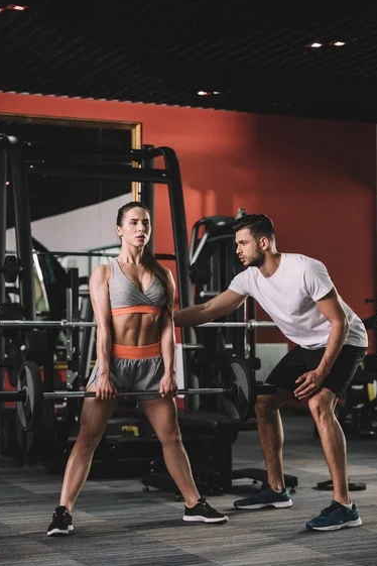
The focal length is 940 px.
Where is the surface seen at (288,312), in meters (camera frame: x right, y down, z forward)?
(0.44, 0.13, 4.12)

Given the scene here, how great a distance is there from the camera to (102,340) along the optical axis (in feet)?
12.5

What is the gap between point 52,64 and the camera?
25.0 feet

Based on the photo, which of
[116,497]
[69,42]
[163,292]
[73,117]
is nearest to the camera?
[163,292]

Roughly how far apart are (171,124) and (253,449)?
3.37 metres

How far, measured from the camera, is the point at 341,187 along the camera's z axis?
973 centimetres

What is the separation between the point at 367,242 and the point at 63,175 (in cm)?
475

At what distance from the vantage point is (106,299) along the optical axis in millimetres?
3854

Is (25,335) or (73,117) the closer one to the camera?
(25,335)

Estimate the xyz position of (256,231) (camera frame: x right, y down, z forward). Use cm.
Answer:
(30, -23, 412)

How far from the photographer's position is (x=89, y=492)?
16.3ft

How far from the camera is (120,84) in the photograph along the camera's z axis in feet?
26.9

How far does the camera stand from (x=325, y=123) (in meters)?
9.59

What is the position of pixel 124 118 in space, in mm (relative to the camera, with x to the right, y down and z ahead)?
(-591, -1516, 8686)

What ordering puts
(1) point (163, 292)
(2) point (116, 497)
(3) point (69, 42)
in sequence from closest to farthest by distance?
(1) point (163, 292)
(2) point (116, 497)
(3) point (69, 42)

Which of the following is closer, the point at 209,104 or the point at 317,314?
the point at 317,314

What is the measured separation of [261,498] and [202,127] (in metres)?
5.25

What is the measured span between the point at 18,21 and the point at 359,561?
15.7ft

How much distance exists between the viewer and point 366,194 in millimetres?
9863

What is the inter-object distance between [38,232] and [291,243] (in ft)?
8.26

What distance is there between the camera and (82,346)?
7.80 metres

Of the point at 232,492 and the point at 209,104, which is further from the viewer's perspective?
the point at 209,104

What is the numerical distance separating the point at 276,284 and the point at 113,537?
1.27 metres
